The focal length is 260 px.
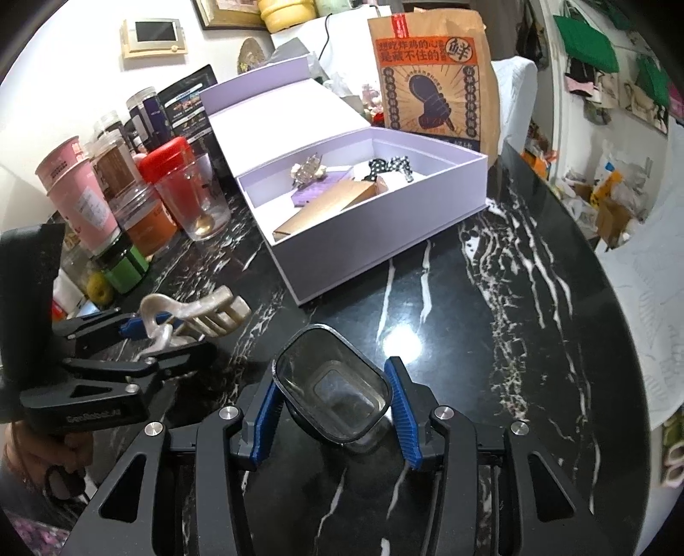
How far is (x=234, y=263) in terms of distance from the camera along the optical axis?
0.28m

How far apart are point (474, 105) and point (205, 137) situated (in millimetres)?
462

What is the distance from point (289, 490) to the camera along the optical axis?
114mm

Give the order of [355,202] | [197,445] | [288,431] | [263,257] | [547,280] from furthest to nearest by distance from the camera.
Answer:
[263,257], [355,202], [547,280], [288,431], [197,445]

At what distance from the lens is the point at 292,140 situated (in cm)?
34.0

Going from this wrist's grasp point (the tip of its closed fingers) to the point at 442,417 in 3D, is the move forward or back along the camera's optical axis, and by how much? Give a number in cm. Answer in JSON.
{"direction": "back", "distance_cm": 5.7}

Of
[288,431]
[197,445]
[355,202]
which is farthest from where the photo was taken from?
[355,202]

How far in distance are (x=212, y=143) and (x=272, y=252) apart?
405 millimetres

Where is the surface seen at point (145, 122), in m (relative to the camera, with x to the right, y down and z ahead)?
(-0.311, -0.276, 0.275)

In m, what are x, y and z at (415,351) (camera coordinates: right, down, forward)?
(0.049, 0.037, 0.157)

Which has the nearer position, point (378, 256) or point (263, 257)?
point (378, 256)

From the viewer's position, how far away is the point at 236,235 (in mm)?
324

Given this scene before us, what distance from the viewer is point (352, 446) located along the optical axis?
126mm

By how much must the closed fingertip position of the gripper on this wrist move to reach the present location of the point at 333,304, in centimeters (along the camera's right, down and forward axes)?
(-0.4, -2.7, 7.2)

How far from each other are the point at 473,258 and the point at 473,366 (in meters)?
0.10

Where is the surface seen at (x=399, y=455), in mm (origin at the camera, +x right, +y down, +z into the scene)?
(33, 86, 116)

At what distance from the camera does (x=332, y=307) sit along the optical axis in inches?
7.83

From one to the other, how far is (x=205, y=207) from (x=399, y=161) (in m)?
0.26

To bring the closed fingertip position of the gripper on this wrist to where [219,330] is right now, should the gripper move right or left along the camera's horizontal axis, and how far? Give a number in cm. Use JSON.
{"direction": "left", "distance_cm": 7.8}

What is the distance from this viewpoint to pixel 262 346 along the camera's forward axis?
0.19 metres

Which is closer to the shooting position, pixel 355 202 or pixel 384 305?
pixel 384 305

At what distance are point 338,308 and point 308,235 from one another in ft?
0.19

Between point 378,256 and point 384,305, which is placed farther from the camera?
point 378,256

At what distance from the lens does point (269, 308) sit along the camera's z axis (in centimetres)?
21.4

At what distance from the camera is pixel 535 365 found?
125 millimetres

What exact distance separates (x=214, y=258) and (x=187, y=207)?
8.5cm

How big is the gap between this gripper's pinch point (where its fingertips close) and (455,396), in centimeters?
7.0
